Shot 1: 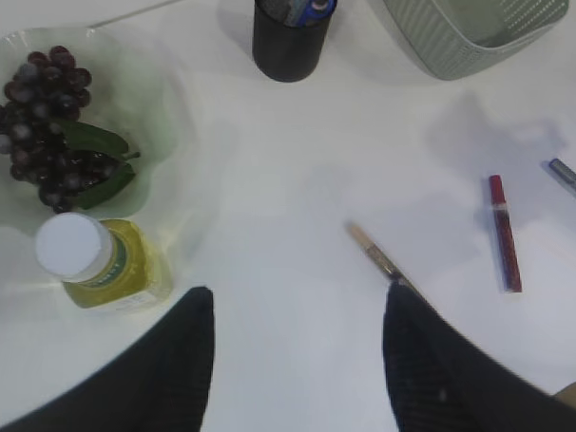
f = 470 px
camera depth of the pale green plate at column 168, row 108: 0.48 m
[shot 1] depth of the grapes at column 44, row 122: 0.44 m
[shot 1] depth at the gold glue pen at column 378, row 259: 0.50 m
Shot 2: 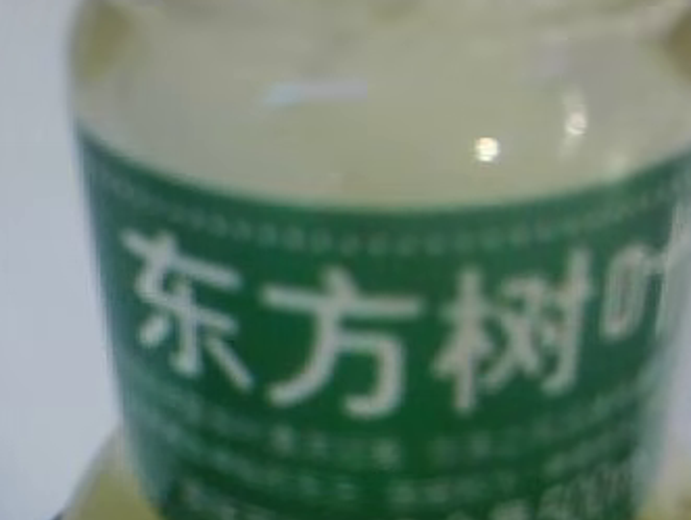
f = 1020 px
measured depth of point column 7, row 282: 0.21 m
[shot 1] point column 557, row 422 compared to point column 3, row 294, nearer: Point column 557, row 422
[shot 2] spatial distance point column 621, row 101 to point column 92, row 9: 0.12 m
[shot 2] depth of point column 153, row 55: 0.22 m
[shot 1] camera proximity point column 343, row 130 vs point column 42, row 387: Point column 42, row 387
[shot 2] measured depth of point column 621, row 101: 0.23 m
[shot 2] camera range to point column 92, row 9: 0.22 m
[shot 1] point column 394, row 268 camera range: 0.50 m
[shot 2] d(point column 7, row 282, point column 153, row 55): 0.06 m
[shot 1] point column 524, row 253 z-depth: 0.53 m
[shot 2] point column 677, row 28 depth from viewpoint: 0.23 m
